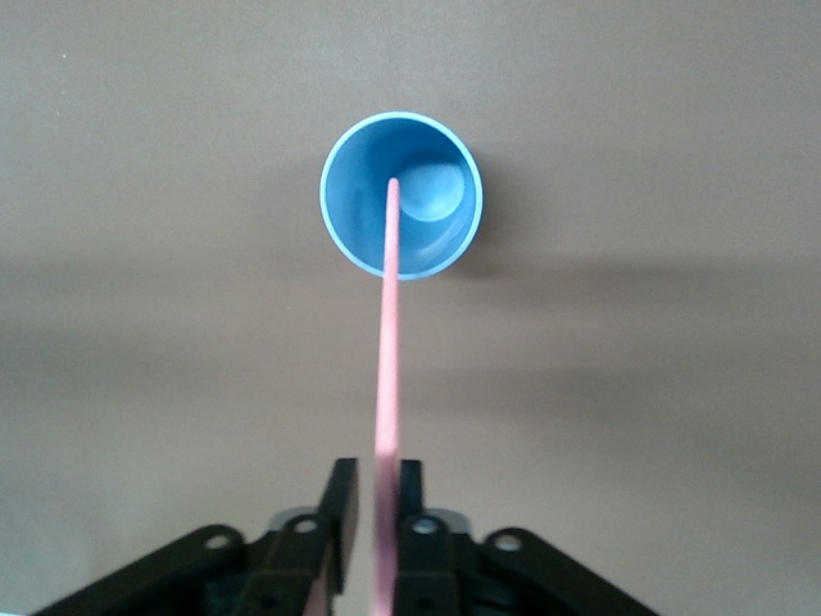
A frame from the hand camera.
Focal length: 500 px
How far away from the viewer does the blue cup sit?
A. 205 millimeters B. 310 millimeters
B.
